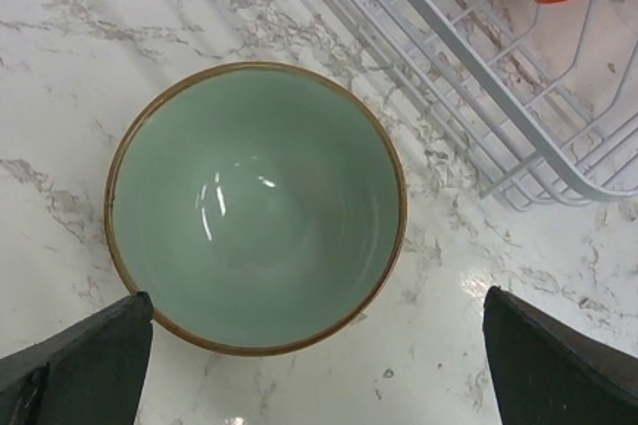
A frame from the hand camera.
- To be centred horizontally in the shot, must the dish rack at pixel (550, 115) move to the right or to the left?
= left
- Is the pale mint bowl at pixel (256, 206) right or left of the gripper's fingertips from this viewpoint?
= left
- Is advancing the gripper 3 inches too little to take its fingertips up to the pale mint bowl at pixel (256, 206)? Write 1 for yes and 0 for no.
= 1
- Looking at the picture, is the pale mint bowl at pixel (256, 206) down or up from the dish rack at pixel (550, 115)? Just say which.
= down
